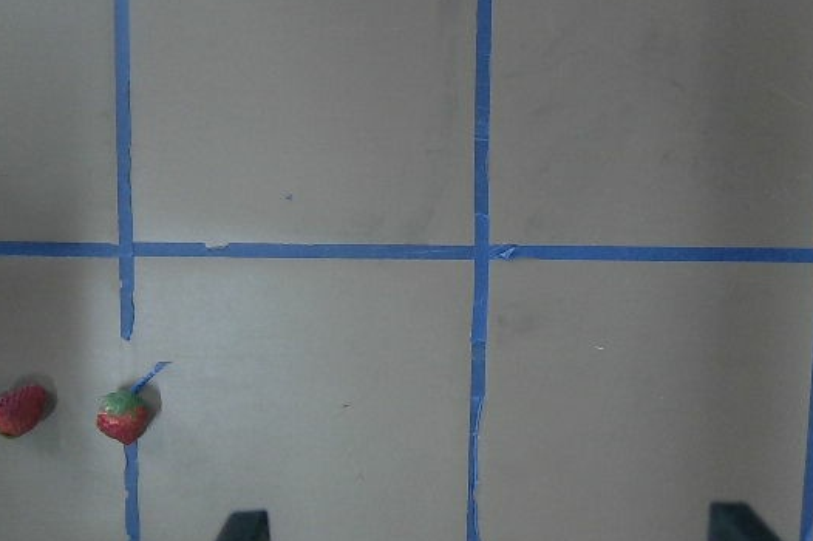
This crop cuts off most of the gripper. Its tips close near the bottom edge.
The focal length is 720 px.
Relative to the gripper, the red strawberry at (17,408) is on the left.
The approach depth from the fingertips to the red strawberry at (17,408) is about 309mm.
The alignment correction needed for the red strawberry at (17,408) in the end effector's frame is 291mm left and 71mm down.
